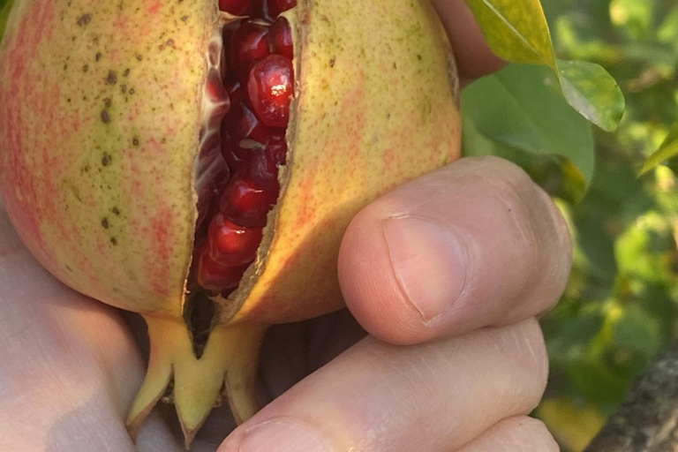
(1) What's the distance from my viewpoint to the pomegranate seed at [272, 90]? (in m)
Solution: Estimated at 0.131 meters.
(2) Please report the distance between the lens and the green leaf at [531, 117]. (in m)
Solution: Looks like 0.179 meters.
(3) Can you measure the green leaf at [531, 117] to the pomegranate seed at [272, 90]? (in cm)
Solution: Approximately 6.1 centimeters.
